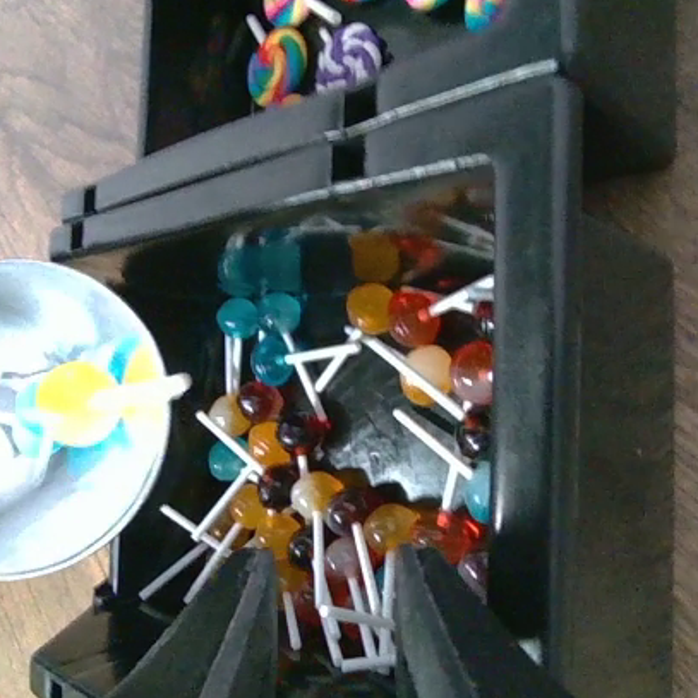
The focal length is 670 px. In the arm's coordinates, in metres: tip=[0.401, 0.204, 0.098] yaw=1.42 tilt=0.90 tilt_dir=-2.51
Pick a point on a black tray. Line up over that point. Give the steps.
Black tray: pixel (614, 609)
Going straight down, the gripper lands at: (570, 532)
Gap right in the picture ≈ 0.026 m
Gap up in the picture ≈ -0.006 m
Picture right, in the arm's axes = (cos(yaw), sin(yaw)) = (cos(1.42), sin(1.42)) = (0.150, 0.989)
Picture up, in the arm's axes = (-sin(yaw), cos(yaw)) = (-0.989, 0.150)
Move = gap right × picture right + gap up × picture up = 0.026 × (0.150, 0.989) + (-0.006) × (-0.989, 0.150) = (0.010, 0.025) m
New position = tip + move = (0.401, 0.204) + (0.010, 0.025) = (0.411, 0.229) m
Length of the move = √(0.010² + 0.025²) = 0.027 m
Lined up already (within 0.02 m)? 0.027 ≥ 0.02, so no
